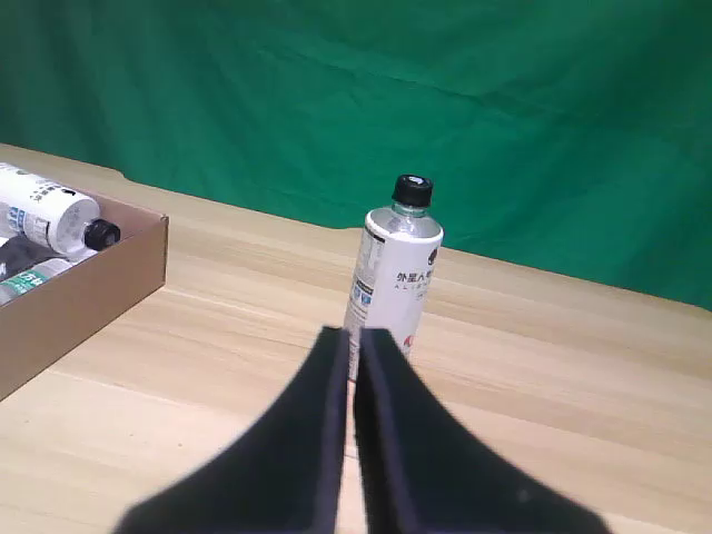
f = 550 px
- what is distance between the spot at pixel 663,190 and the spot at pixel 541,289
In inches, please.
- Approximately 15.9 inches
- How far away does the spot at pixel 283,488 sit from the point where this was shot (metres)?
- Approximately 0.062 metres
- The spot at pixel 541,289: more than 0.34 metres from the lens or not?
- Yes
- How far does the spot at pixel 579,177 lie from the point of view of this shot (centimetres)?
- Approximately 98.5 centimetres
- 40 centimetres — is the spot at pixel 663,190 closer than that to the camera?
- No
